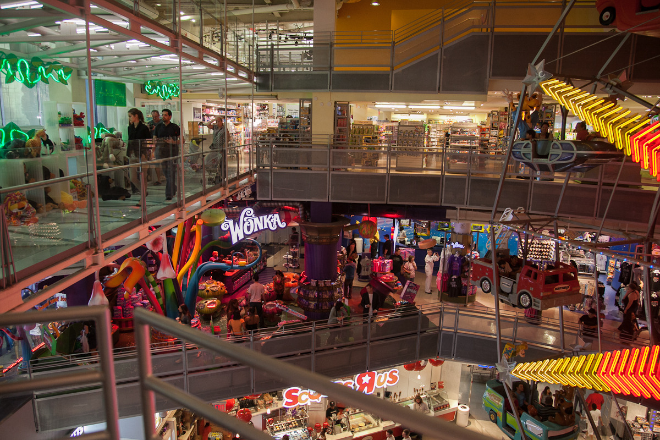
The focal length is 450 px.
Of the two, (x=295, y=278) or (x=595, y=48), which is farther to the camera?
(x=295, y=278)

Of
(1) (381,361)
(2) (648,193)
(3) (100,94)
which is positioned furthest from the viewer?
(3) (100,94)

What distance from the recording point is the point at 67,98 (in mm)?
10766

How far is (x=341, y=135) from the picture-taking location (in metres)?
11.6

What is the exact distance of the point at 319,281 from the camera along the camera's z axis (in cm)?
1299

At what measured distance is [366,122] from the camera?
15070 millimetres

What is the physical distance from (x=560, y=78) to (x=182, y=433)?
10803mm

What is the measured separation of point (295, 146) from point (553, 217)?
22.1 ft

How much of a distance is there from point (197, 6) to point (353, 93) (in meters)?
5.31

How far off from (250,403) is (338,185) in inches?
237

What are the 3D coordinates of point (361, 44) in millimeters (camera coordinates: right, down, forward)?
(863, -4783, 12320)

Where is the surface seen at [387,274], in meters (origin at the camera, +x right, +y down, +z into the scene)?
(1.90, 1.79, 14.88)

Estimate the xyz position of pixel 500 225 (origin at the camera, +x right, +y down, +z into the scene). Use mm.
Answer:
(2649, 90, 7000)

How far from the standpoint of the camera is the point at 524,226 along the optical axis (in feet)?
25.2

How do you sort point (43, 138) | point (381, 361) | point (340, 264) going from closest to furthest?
1. point (43, 138)
2. point (381, 361)
3. point (340, 264)

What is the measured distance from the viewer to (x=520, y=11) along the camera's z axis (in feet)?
42.3

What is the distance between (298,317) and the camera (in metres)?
12.6

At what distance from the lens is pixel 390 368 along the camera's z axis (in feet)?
38.8

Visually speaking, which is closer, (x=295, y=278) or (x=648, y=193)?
(x=648, y=193)

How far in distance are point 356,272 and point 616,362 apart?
453 inches

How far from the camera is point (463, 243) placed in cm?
1442

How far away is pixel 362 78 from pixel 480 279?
6.21 m

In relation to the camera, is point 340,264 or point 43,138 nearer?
point 43,138
